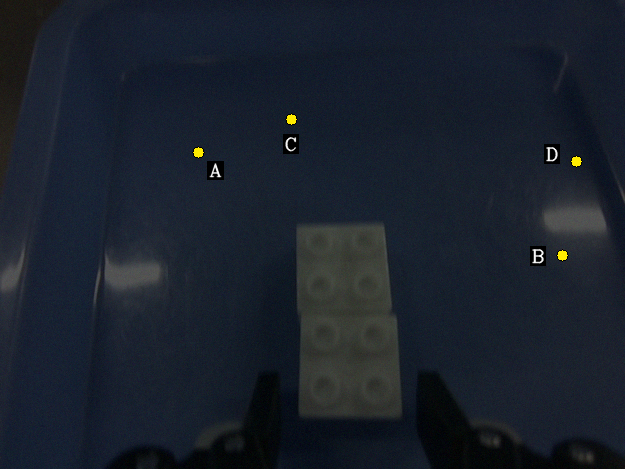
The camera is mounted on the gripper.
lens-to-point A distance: 20.1 cm
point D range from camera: 20.0 cm
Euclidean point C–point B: 12.9 cm
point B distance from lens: 18.3 cm
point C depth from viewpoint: 20.8 cm
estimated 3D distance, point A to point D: 16.7 cm
